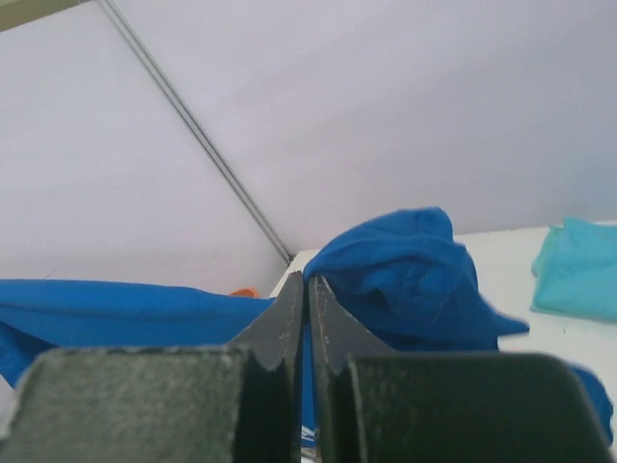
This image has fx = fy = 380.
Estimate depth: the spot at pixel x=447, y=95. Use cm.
74.1 cm
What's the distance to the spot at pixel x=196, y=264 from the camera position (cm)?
107.8 cm
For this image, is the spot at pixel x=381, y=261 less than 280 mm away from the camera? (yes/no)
Yes
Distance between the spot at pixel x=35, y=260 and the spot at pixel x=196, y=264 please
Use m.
0.395 m
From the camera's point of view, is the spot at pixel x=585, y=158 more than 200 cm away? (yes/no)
No
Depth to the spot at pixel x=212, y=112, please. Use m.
1.039 m
